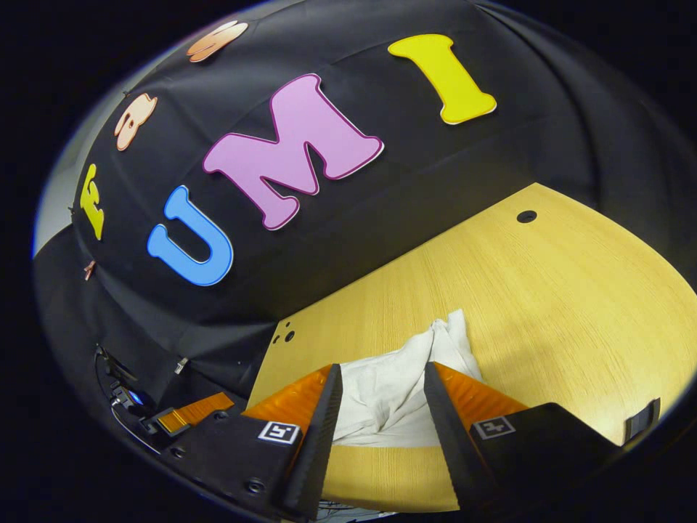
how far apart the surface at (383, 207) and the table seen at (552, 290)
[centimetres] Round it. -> 44 cm
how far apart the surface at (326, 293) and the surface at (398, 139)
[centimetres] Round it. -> 58 cm
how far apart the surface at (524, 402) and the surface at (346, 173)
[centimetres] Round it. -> 59 cm
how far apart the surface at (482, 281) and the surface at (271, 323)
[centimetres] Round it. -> 79 cm
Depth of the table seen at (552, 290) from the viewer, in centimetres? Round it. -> 28 cm
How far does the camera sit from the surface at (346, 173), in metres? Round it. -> 0.49 m
